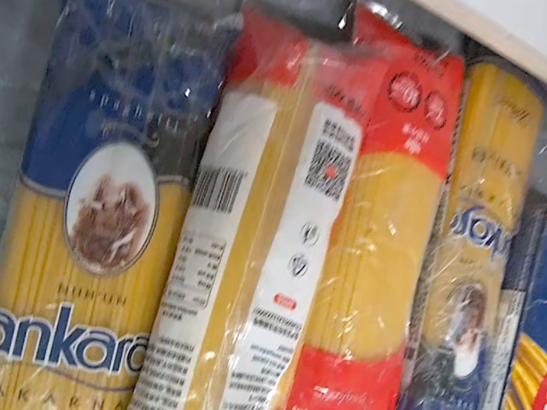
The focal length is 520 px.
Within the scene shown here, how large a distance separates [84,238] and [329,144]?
121mm

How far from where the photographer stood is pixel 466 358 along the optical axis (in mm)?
305

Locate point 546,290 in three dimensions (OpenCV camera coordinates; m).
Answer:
(0.178, 0.052, 0.326)

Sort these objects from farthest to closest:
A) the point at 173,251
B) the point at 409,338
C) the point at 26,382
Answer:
the point at 409,338 → the point at 173,251 → the point at 26,382

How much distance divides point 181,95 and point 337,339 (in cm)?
14.0

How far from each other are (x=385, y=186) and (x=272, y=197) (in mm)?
75

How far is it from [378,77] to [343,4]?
6.4 centimetres

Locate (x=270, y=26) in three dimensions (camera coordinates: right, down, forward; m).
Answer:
(0.000, -0.086, 0.282)

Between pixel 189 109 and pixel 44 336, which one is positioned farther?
pixel 189 109

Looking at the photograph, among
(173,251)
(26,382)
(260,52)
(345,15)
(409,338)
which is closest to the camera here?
(26,382)

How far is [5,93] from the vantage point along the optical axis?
0.255 metres

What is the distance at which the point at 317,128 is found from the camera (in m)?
0.262

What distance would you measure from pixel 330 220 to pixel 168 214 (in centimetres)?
7.8

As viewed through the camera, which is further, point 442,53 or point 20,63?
point 442,53

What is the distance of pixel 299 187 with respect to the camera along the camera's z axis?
25.4cm

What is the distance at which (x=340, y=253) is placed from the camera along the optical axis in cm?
28.1

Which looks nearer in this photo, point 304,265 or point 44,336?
point 44,336

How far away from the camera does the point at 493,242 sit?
32.2 centimetres

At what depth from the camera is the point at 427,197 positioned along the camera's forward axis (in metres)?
0.301

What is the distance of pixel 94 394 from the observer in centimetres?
22.8

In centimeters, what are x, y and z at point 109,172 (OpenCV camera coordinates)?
(-7.1, -1.2, 23.9)

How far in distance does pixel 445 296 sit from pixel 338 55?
14.5cm

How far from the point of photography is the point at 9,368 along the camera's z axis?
21.9 cm
